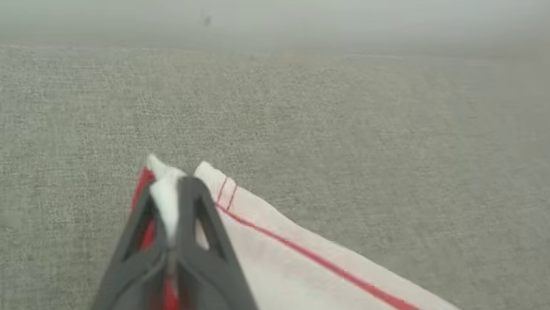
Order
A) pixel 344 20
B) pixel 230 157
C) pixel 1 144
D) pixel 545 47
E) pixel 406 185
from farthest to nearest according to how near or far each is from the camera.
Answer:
pixel 545 47, pixel 344 20, pixel 406 185, pixel 230 157, pixel 1 144

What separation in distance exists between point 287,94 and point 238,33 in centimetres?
20.0

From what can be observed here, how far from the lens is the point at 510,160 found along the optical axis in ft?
0.95

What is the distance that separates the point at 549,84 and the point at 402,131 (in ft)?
0.57

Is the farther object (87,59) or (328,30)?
(328,30)

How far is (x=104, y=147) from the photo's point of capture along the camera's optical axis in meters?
0.18

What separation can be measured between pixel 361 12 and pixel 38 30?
0.978ft

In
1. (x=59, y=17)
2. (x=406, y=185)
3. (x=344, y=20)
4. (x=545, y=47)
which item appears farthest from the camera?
(x=545, y=47)

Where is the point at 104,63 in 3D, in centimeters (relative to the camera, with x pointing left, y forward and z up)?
(8.1, 20.7, 4.4)

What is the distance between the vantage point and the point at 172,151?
0.19 m

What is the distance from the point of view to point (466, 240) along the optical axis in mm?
232

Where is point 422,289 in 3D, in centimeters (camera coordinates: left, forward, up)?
(-6.0, 20.3, -5.6)

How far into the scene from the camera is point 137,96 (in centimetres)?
20.3

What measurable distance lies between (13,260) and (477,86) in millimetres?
300

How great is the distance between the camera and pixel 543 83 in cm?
37.3

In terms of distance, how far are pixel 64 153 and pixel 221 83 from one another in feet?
0.30

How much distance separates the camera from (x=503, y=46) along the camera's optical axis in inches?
23.26

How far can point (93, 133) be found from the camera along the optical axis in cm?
17.9

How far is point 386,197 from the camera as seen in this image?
22.7cm

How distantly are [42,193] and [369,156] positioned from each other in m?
0.16

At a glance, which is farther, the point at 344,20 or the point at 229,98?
the point at 344,20

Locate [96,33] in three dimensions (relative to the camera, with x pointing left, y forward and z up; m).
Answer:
(0.148, 0.361, 0.104)
